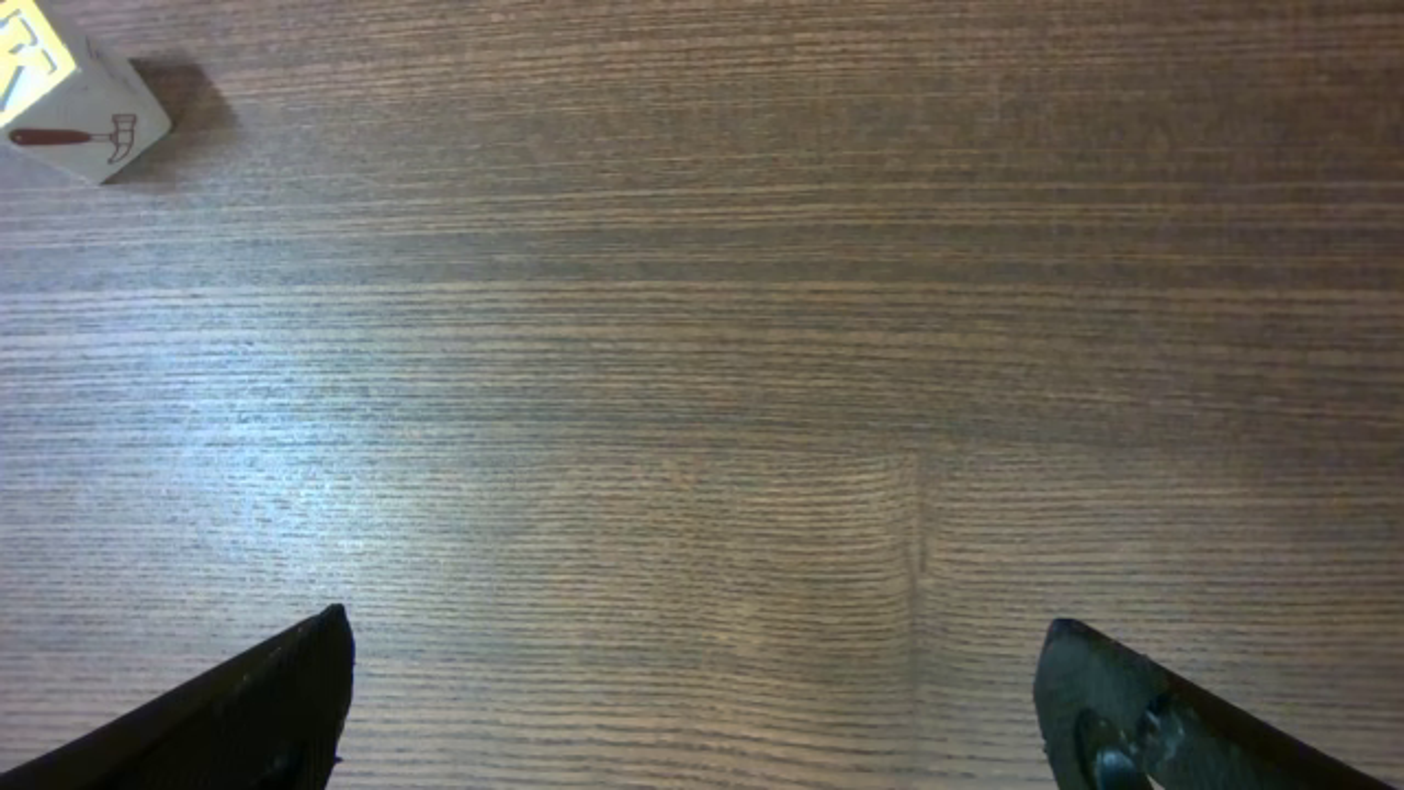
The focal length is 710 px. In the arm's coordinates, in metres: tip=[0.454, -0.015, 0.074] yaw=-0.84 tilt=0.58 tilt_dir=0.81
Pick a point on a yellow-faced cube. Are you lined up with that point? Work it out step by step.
Yellow-faced cube: at (84, 119)
Spot straight below the gripper: (713, 580)
Offset right in the image ≈ -0.169 m
Offset up in the image ≈ 0.120 m
Image right, in the arm's axes = (cos(yaw), sin(yaw)) = (cos(-0.84), sin(-0.84)) = (0.667, -0.745)
Image up, in the arm's axes = (-sin(yaw), cos(yaw)) = (0.745, 0.667)
Move = offset right · image right + offset up · image up = -0.169 · (0.667, -0.745) + 0.120 · (0.745, 0.667) = (-0.023, 0.206) m
New position = tip + move = (0.454, -0.015) + (-0.023, 0.206) = (0.431, 0.191) m
Length of the move = √((-0.023)² + 0.206²) = 0.207 m
Lined up (within 0.02 m)? 0.207 ≥ 0.02, so no
